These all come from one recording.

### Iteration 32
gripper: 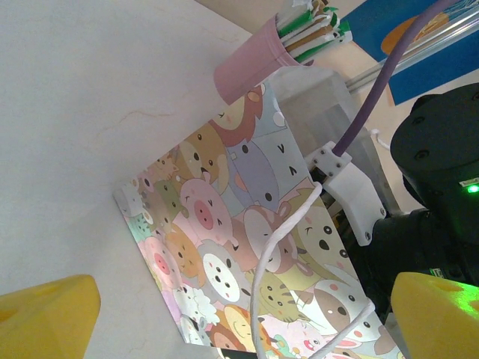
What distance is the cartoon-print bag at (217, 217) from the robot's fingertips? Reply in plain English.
About 0.147 metres from the cartoon-print bag at (217, 217).

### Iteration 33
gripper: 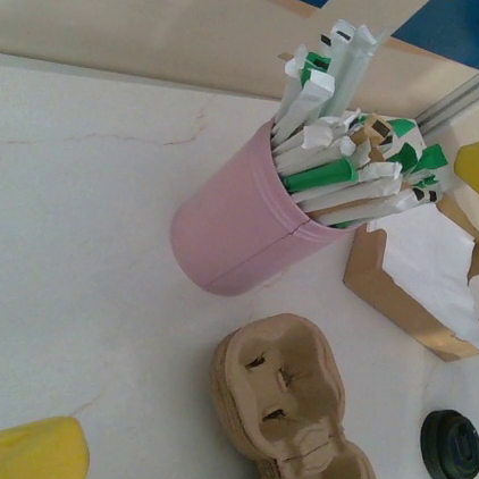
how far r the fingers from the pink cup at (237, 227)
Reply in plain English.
0.257 metres, roughly.
